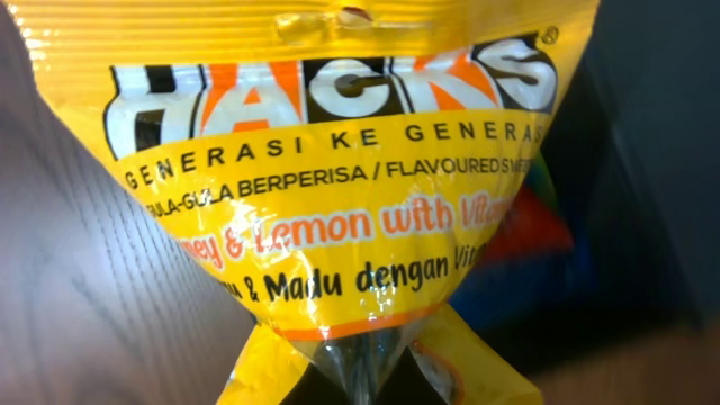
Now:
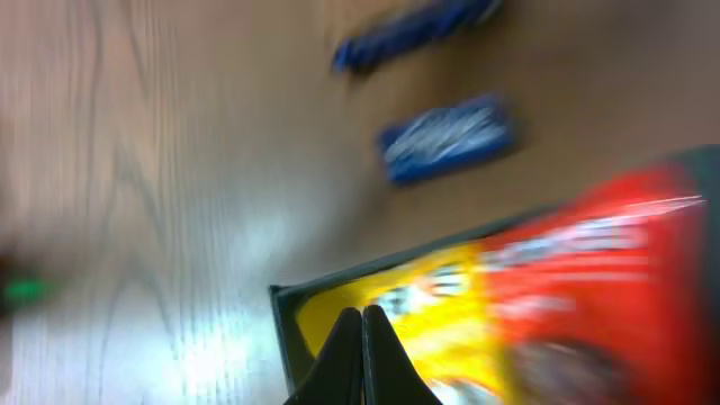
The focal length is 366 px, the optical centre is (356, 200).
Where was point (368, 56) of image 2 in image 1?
out of view
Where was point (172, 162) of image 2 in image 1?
out of view
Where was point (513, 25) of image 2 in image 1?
out of view
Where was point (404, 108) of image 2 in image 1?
out of view
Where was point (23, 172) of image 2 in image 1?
out of view
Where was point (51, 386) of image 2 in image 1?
out of view
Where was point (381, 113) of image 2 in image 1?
out of view
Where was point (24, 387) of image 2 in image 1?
out of view
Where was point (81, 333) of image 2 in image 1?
out of view
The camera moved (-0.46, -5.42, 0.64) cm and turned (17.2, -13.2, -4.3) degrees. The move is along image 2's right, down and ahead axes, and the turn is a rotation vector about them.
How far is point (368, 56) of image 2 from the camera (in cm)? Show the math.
Same point in image 1: out of view, so can't triangulate
Depth: about 27.8 cm
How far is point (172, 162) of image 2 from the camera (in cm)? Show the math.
Same point in image 1: out of view, so can't triangulate
Depth: about 32.8 cm
